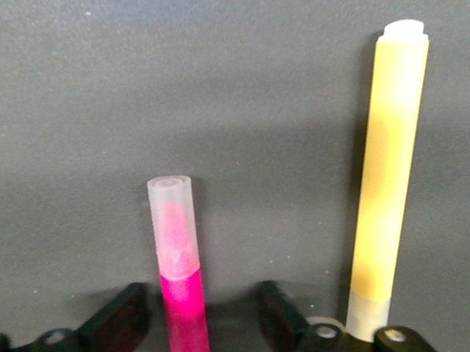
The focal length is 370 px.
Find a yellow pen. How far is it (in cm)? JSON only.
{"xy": [389, 178], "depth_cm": 12.6}
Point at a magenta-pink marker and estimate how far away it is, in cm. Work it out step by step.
Position in the image: (179, 293)
Edge pixels: (161, 289), (202, 285)
Span in pixels = √((202 − 161)² + (289 − 285)²) = 41 px
Physical span ≈ 1.5 cm
Distance from the camera = focal length × physical span ÷ span in pixels = 370 × 1.5 ÷ 41 = 13.5 cm
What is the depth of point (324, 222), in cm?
14.2
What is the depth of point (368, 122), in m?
0.128
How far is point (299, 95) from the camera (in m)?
0.129
